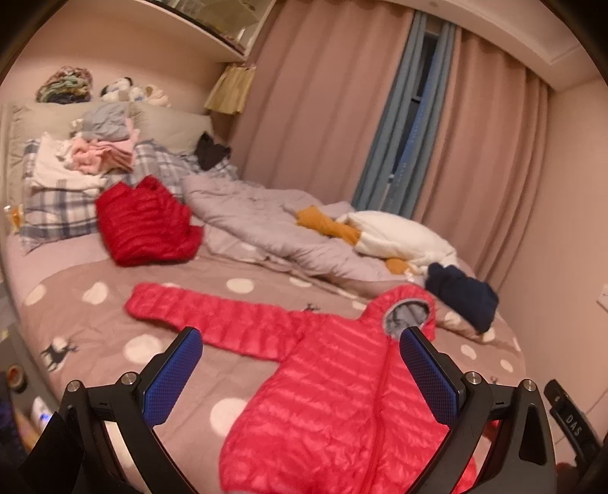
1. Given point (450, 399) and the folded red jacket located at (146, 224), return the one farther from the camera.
The folded red jacket located at (146, 224), it's more distant.
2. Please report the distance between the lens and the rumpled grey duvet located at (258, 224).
About 85.2 centimetres.
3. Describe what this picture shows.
A two-fingered gripper is in front of a bed with clothes, pillows and rumpled bedding on it, with curtains hanging behind.
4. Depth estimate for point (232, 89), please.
Roughly 123.2 centimetres.
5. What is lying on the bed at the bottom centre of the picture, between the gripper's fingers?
A red puffer jacket
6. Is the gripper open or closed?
It is open.
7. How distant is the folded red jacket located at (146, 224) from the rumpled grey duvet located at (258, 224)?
roughly 41.9 centimetres
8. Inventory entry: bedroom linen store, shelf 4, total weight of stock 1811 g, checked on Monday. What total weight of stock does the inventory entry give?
1811 g
